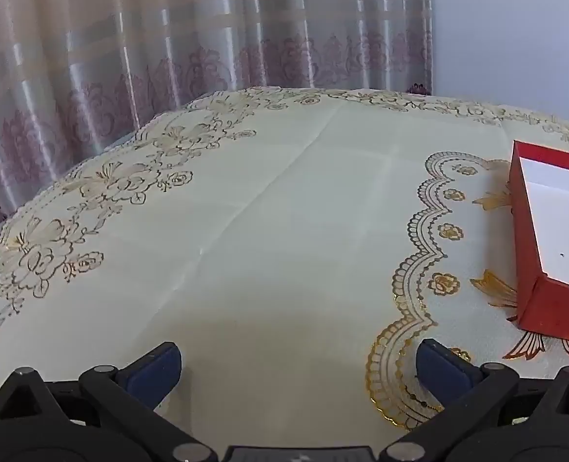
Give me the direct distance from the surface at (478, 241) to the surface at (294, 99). 363 mm
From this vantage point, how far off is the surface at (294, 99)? 497 mm
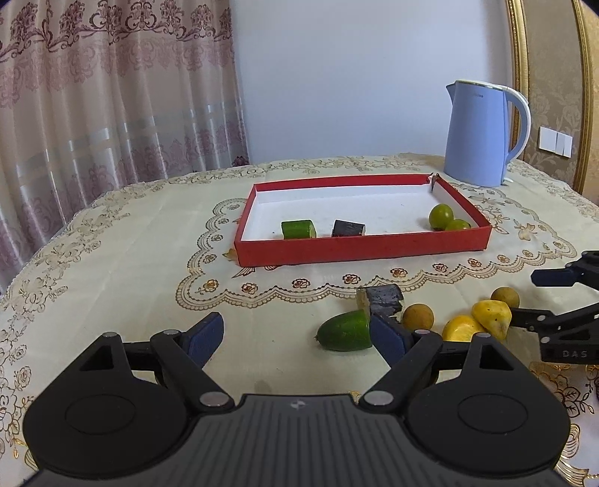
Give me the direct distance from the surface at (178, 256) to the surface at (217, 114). 1088 mm
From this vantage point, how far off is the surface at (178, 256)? 345 mm
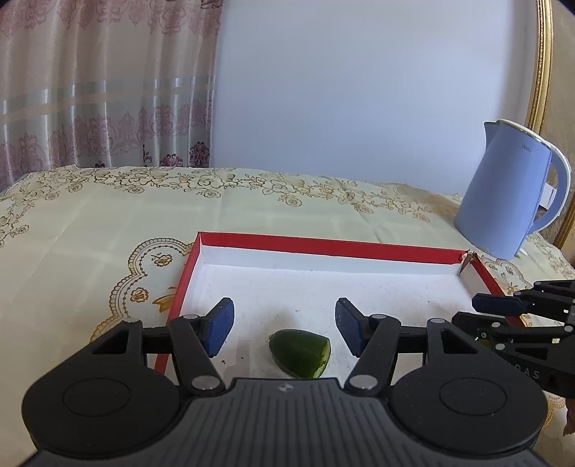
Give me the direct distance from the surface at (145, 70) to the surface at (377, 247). 915 mm
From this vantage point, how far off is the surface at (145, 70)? 689 mm
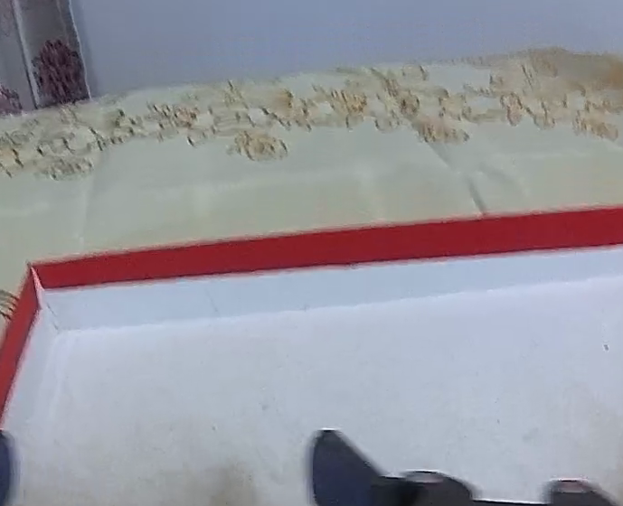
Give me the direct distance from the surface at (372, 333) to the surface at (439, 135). 200 mm
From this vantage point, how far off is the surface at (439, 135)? 429 mm
